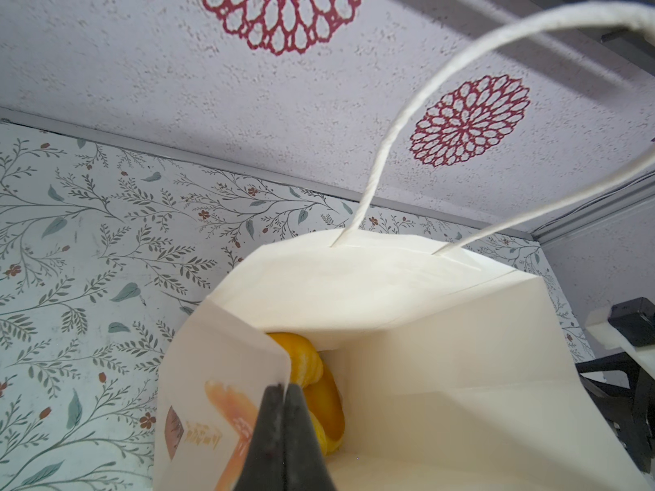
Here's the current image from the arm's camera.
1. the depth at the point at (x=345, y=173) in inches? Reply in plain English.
From where the picture was taken, the point at (x=345, y=173) is about 21.8 inches away.
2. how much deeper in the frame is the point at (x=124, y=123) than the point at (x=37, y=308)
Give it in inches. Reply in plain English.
From the viewpoint, the point at (x=124, y=123) is farther than the point at (x=37, y=308) by approximately 5.3 inches.
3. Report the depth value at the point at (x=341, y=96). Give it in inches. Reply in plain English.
The point at (x=341, y=96) sits 16.4 inches from the camera.
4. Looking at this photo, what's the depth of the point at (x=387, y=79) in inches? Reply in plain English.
Seen from the camera, the point at (x=387, y=79) lies at a depth of 16.0 inches.
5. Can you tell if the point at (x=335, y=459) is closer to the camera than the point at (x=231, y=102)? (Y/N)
Y
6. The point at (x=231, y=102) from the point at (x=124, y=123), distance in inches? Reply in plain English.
Straight-line distance, the point at (x=231, y=102) to the point at (x=124, y=123): 6.9 inches.
